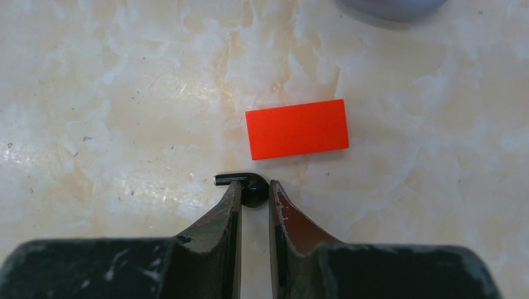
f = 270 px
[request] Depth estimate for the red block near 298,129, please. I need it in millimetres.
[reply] 136 millimetres.
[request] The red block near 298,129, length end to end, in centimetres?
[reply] 5.0 centimetres.
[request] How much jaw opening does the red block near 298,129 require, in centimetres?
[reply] 2.5 centimetres.
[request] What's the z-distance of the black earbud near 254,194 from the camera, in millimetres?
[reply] 148 millimetres.
